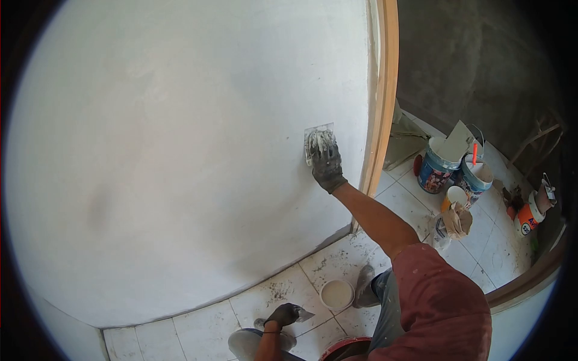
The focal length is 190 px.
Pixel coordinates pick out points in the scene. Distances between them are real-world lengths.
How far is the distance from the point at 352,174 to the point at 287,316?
57.5 centimetres

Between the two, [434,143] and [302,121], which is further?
[434,143]

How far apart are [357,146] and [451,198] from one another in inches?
36.77

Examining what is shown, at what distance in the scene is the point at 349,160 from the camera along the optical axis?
64.0cm

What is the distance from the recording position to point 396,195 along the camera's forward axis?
4.018 feet

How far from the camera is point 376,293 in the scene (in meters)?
0.529

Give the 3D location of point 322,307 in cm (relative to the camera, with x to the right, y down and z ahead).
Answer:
(17.2, 70.2, 81.6)

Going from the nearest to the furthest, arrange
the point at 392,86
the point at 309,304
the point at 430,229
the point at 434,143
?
1. the point at 392,86
2. the point at 309,304
3. the point at 430,229
4. the point at 434,143

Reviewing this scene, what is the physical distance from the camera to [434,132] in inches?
69.15

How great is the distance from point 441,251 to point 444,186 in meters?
0.540

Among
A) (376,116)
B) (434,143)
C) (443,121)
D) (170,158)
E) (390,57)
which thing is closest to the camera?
(170,158)

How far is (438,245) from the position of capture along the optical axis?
84.0cm

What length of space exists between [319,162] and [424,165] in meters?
1.121

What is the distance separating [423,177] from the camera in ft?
3.799

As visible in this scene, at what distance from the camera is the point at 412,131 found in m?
1.668

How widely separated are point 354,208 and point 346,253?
0.677 meters

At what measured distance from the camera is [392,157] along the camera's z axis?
1.493m

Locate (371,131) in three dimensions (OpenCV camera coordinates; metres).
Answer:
(0.276, -0.160, 0.580)

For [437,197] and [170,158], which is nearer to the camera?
[170,158]

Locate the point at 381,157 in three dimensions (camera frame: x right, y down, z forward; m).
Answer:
(0.362, -0.082, 0.679)

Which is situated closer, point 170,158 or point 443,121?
point 170,158

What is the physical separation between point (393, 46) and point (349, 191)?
1.502ft

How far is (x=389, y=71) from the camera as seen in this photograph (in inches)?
16.87
